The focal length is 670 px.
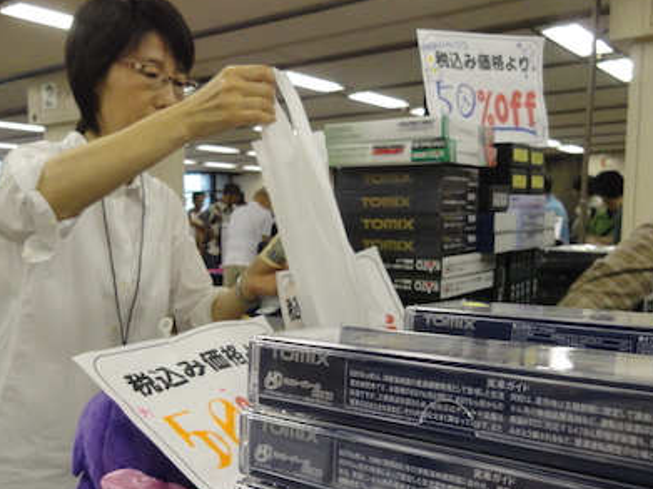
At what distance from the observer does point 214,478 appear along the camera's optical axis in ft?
1.88

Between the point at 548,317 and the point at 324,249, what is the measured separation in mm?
260

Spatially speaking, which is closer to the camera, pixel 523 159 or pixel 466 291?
pixel 466 291

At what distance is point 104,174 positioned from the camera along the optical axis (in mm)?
863

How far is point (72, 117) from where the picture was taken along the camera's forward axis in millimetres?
6346

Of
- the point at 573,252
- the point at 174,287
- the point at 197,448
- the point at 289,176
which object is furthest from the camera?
the point at 573,252

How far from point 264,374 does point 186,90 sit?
98 centimetres

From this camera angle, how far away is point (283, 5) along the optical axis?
4632mm

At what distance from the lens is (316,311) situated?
0.73 meters

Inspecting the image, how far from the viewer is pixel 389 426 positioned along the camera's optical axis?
0.39 m

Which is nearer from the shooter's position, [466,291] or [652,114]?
[466,291]

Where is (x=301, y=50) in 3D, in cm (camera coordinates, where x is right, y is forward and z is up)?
(-23, 578, 162)

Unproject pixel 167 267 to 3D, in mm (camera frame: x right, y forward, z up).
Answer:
(-302, 1247, -45)

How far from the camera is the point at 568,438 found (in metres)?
0.34

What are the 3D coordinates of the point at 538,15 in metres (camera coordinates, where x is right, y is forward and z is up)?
(1.42, 4.83, 1.54)

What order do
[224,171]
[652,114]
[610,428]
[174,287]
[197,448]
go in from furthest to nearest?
1. [224,171]
2. [652,114]
3. [174,287]
4. [197,448]
5. [610,428]

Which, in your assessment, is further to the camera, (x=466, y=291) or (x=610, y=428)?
(x=466, y=291)

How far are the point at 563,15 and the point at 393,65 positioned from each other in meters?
1.85

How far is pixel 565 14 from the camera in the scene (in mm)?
4808

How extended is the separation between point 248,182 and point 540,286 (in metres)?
17.7

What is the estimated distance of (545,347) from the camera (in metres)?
0.43

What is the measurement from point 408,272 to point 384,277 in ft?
1.61

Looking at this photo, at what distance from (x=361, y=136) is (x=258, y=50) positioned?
4.54m
